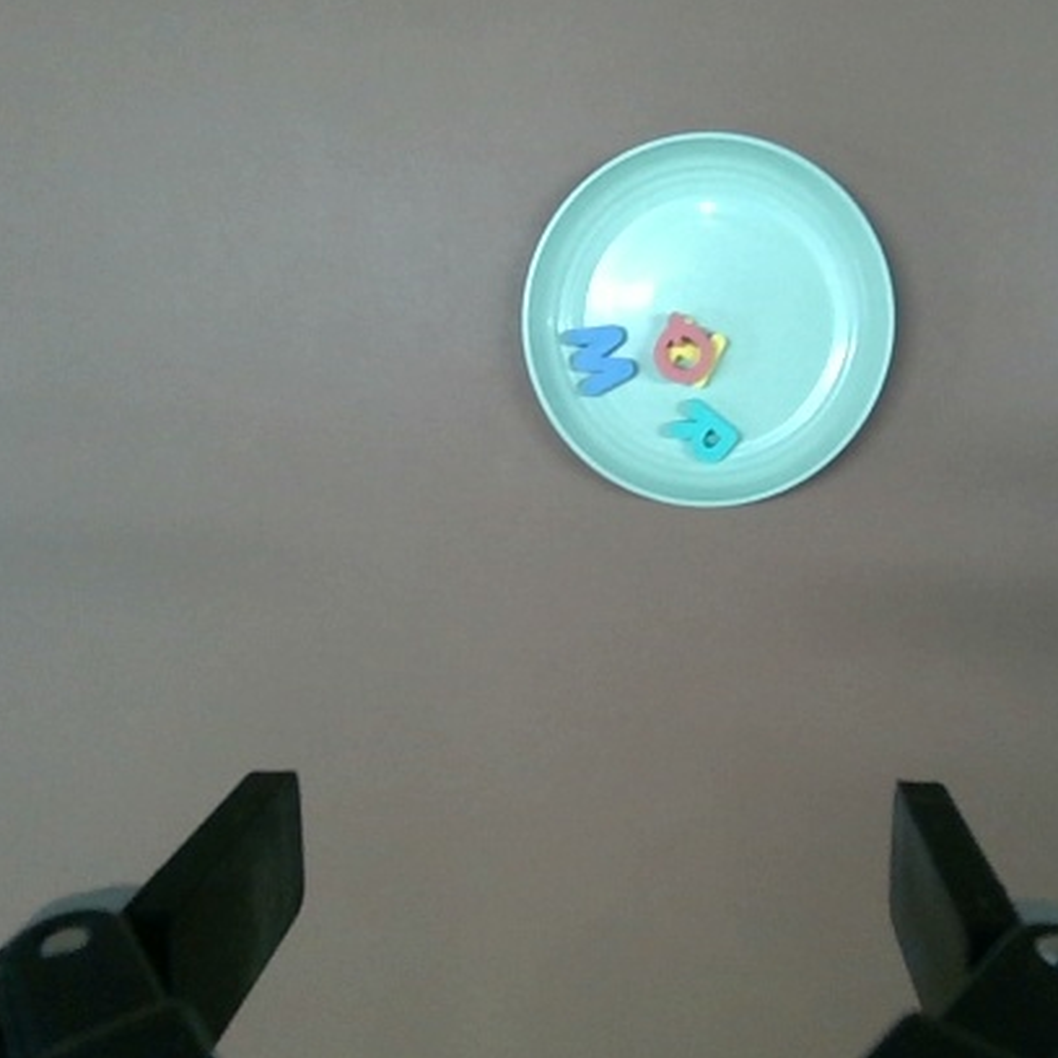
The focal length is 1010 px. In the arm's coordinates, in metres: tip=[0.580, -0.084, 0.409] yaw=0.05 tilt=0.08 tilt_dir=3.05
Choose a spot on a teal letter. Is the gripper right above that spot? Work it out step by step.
Teal letter: pixel (704, 434)
Going straight down, the gripper lands at: (704, 505)
Error right in the image ≈ 0.001 m
Error up in the image ≈ 0.042 m
Image right, in the arm's axes = (cos(yaw), sin(yaw)) = (cos(0.05), sin(0.05)) = (0.999, 0.050)
Image up, in the arm's axes = (-sin(yaw), cos(yaw)) = (-0.050, 0.999)
Move = error right * image right + error up * image up = 0.001 * (0.999, 0.050) + 0.042 * (-0.050, 0.999) = (-0.001, 0.042) m
Goal = tip + move = (0.580, -0.084) + (-0.001, 0.042) = (0.579, -0.042) m
Distance to move = sqrt((-0.001)^2 + 0.042^2) = 0.042 m
Lined up (within 0.02 m)? 0.042 >= 0.02, so no
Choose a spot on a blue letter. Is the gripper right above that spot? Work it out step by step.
Blue letter: pixel (597, 359)
Going straight down, the gripper lands at: (704, 505)
Error right in the image ≈ -0.058 m
Error up in the image ≈ 0.085 m
Image right, in the arm's axes = (cos(yaw), sin(yaw)) = (cos(0.05), sin(0.05)) = (0.999, 0.050)
Image up, in the arm's axes = (-sin(yaw), cos(yaw)) = (-0.050, 0.999)
Move = error right * image right + error up * image up = -0.058 * (0.999, 0.050) + 0.085 * (-0.050, 0.999) = (-0.062, 0.082) m
Goal = tip + move = (0.580, -0.084) + (-0.062, 0.082) = (0.518, -0.002) m
Distance to move = sqrt((-0.062)^2 + 0.082^2) = 0.103 m
Lined up (within 0.02 m)? 0.103 >= 0.02, so no
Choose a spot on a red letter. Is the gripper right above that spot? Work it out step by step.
Red letter: pixel (675, 348)
Going straight down, the gripper lands at: (704, 505)
Error right in the image ≈ -0.015 m
Error up in the image ≈ 0.089 m
Image right, in the arm's axes = (cos(yaw), sin(yaw)) = (cos(0.05), sin(0.05)) = (0.999, 0.050)
Image up, in the arm's axes = (-sin(yaw), cos(yaw)) = (-0.050, 0.999)
Move = error right * image right + error up * image up = -0.015 * (0.999, 0.050) + 0.089 * (-0.050, 0.999) = (-0.019, 0.088) m
Goal = tip + move = (0.580, -0.084) + (-0.019, 0.088) = (0.561, 0.004) m
Distance to move = sqrt((-0.019)^2 + 0.088^2) = 0.090 m
Lined up (within 0.02 m)? 0.090 >= 0.02, so no
